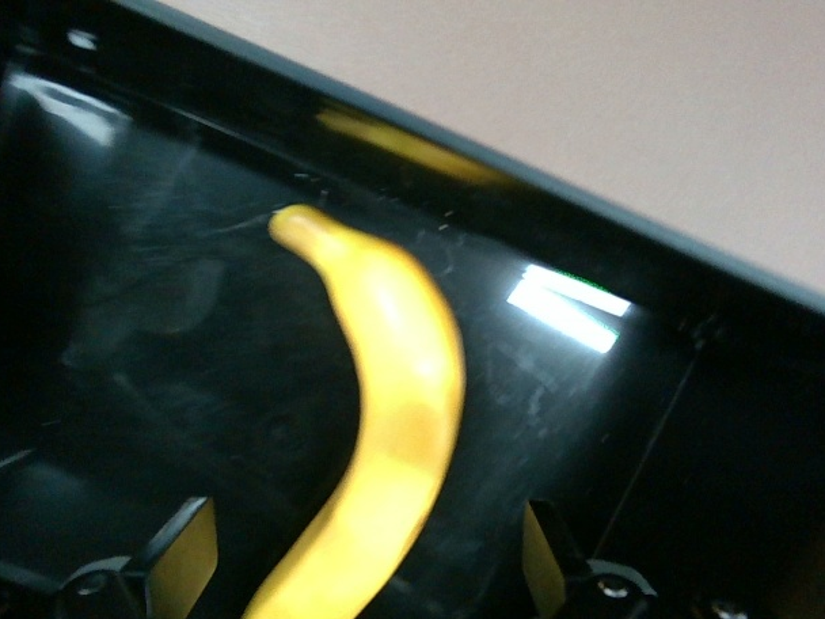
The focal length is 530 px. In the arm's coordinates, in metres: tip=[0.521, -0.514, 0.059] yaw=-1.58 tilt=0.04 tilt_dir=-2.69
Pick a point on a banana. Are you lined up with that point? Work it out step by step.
Banana: at (383, 433)
Going straight down, the gripper lands at: (371, 501)
Offset right in the image: about 0.004 m
Offset up in the image: about 0.024 m
Image right, in the arm's axes = (cos(yaw), sin(yaw)) = (cos(-1.58), sin(-1.58)) = (-0.009, -1.000)
Image up, in the arm's axes = (-sin(yaw), cos(yaw)) = (1.000, -0.009)
Move = offset right * image right + offset up * image up = 0.004 * (-0.009, -1.000) + 0.024 * (1.000, -0.009) = (0.024, -0.004) m
New position = tip + move = (0.521, -0.514) + (0.024, -0.004) = (0.545, -0.518) m
Distance to move = sqrt(0.024^2 + (-0.004)^2) = 0.024 m
Lined up (within 0.02 m)? 0.024 >= 0.02, so no
